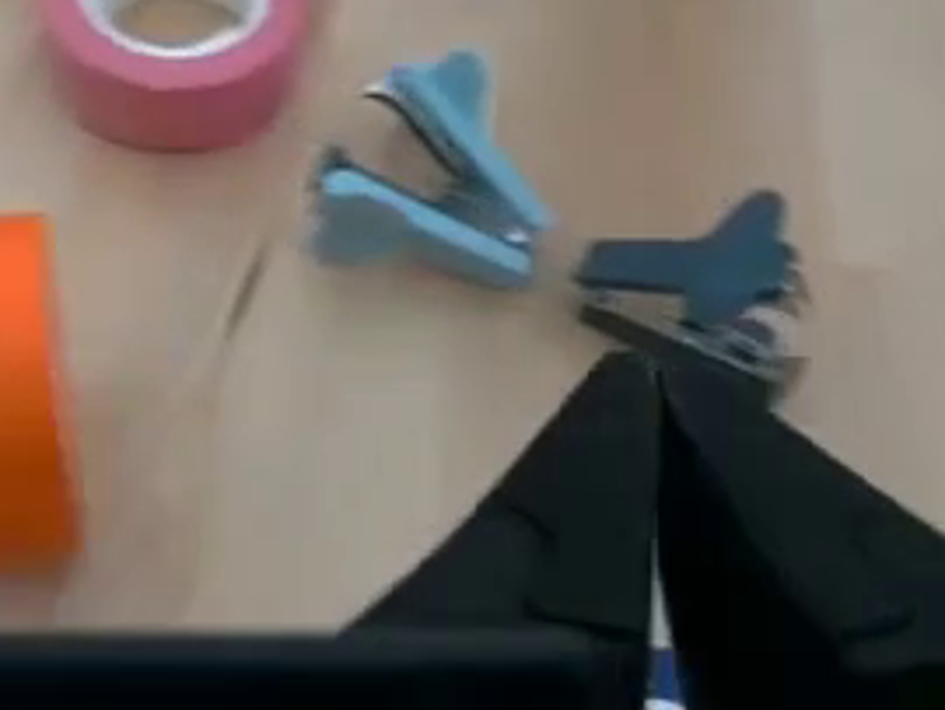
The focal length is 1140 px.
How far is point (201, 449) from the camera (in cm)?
23.3
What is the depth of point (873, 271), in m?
0.304
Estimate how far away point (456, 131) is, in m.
0.266
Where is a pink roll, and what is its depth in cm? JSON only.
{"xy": [190, 96], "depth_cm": 25.4}
